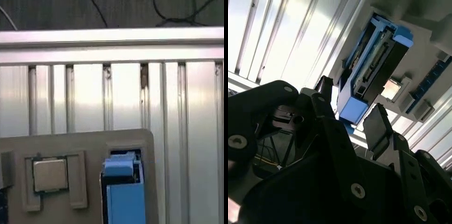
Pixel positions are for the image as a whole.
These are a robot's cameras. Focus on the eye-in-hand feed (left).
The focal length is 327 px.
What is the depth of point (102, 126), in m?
0.347
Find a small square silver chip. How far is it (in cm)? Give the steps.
Location: (50, 175)
Edges: (49, 158), (51, 191)
Apparent size = sqrt((51 - 49)**2 + (191 - 158)**2) = 33 px
True size ~ 3.3 cm
Depth = focal length * true size / apparent size = 327 * 3.3 / 33 = 32.7 cm
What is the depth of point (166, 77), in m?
0.350
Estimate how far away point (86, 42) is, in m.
0.349
